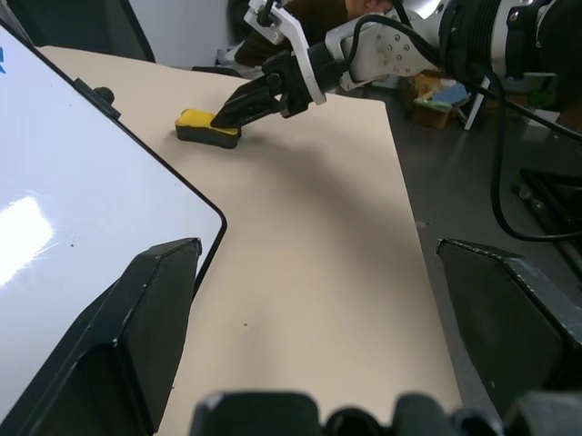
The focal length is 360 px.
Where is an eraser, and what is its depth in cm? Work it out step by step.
Pixel: (207, 127)
Edge pixels: (175, 122), (240, 134)
Span in the image = √((240 − 175)² + (134 − 122)²) = 66 px
True span ≈ 7.5 cm
Distance = focal length × true span / span in the image = 360 × 7.5 / 66 = 40.9 cm
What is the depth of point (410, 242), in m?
0.316
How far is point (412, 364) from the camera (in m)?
0.218
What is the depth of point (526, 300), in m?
0.066
